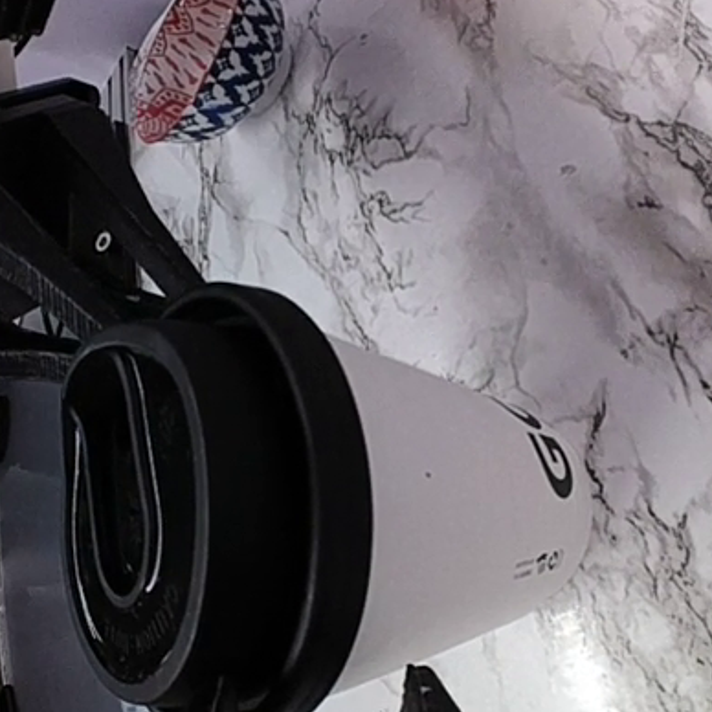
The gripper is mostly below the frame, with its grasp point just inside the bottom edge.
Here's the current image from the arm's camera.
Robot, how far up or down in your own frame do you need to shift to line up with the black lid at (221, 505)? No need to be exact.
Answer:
4 cm up.
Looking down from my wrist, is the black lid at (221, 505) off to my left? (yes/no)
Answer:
Yes.
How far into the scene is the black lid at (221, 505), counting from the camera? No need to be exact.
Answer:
8 cm.
